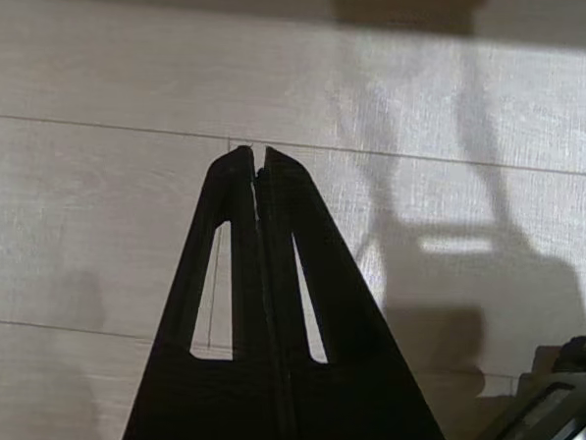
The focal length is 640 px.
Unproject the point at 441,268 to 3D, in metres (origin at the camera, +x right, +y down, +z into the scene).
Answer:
(0.136, 0.045, 0.628)

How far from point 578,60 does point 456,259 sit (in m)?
0.227

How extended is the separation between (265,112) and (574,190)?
0.988 ft

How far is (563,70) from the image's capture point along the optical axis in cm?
65.0

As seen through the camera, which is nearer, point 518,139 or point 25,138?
point 25,138

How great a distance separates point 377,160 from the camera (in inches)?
24.65

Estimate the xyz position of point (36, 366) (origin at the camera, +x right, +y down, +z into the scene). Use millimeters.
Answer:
(-240, 139, 578)

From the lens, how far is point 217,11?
2.022ft

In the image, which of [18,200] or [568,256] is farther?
[568,256]

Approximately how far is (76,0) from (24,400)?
390 millimetres

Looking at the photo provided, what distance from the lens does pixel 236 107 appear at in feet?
2.012

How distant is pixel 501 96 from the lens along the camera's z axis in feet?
2.108

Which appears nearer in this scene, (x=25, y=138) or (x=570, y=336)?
(x=25, y=138)

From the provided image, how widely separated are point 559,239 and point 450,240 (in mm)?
102

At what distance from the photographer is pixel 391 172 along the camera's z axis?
24.68 inches

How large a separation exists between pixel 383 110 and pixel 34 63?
34.3 centimetres

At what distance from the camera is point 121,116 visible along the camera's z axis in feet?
1.968

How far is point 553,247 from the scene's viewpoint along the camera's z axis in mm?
640

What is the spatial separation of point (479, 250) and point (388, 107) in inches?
6.30

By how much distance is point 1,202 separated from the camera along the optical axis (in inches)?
22.91

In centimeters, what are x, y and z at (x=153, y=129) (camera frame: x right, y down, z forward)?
(-13.5, -8.8, 60.3)
